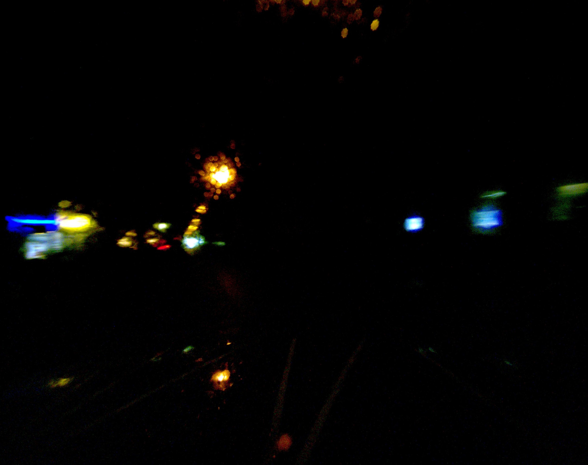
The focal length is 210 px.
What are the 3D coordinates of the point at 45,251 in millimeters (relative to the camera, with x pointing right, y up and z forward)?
(-11142, -721, 9212)

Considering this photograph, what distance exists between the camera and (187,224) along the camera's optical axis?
67.1 metres

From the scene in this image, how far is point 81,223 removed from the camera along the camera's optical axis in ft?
32.4

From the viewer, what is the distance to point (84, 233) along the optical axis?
9.91m

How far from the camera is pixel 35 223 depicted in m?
9.21

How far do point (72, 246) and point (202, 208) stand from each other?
39.5 m

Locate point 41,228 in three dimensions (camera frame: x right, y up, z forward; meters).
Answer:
(-11.42, 0.27, 9.30)

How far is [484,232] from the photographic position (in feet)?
30.7

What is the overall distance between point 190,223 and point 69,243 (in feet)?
225

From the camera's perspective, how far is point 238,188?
49.2 m

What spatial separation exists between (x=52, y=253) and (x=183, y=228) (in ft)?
202

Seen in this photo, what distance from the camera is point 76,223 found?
9.78 metres

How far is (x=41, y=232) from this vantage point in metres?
9.21

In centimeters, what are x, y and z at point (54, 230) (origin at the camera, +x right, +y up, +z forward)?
(-1099, 18, 941)

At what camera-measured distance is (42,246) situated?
30.7ft

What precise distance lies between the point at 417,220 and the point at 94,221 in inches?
645

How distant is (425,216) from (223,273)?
10.8 m

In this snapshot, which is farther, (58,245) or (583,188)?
(58,245)

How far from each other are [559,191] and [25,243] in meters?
17.5
